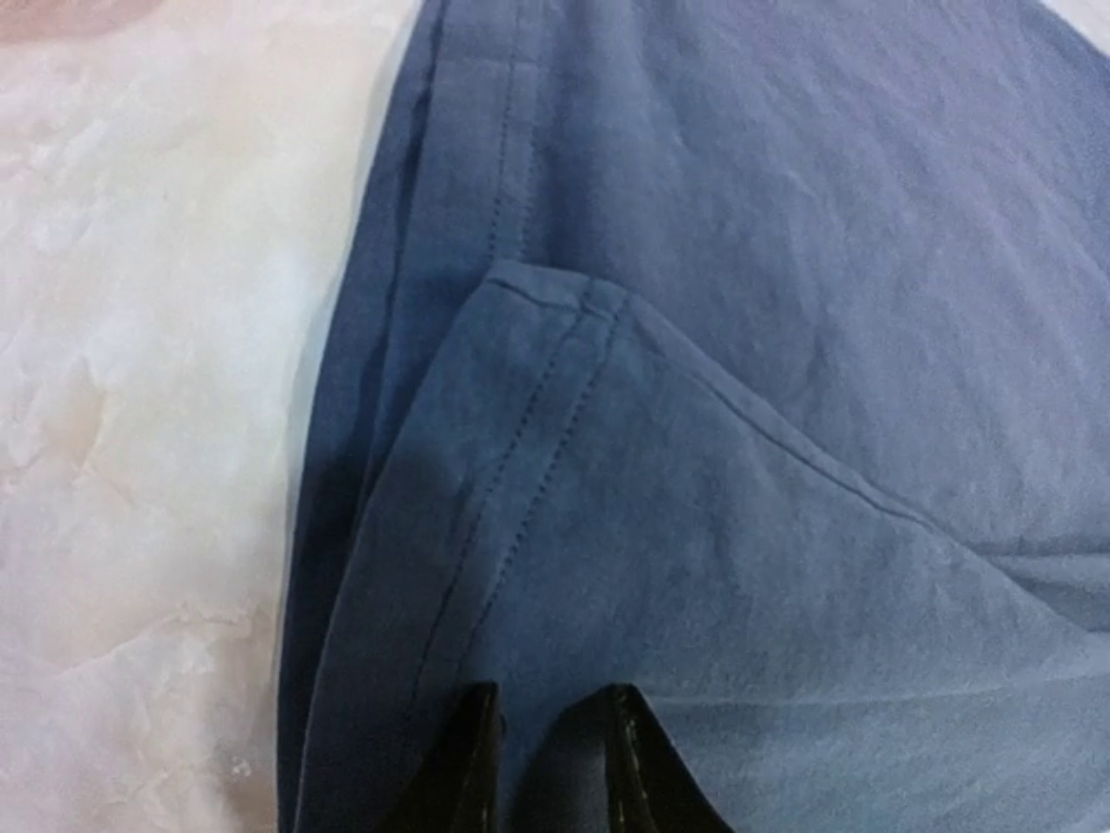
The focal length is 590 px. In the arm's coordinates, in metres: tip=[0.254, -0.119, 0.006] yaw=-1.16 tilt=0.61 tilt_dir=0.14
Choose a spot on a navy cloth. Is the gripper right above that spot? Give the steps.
Navy cloth: at (715, 389)
Where the gripper would land: (550, 709)
Error right in the picture ≈ 0.031 m
Error up in the picture ≈ 0.059 m
Picture right, in the arm's axes = (cos(yaw), sin(yaw)) = (cos(-1.16), sin(-1.16)) = (0.399, -0.917)
Picture up, in the arm's axes = (-sin(yaw), cos(yaw)) = (0.917, 0.399)
Move = error right * picture right + error up * picture up = 0.031 * (0.399, -0.917) + 0.059 * (0.917, 0.399) = (0.066, -0.005) m
New position = tip + move = (0.254, -0.119) + (0.066, -0.005) = (0.320, -0.124) m
Length of the move = sqrt(0.066^2 + (-0.005)^2) = 0.066 m
Lined up (within 0.02 m)? 0.066 >= 0.02, so no
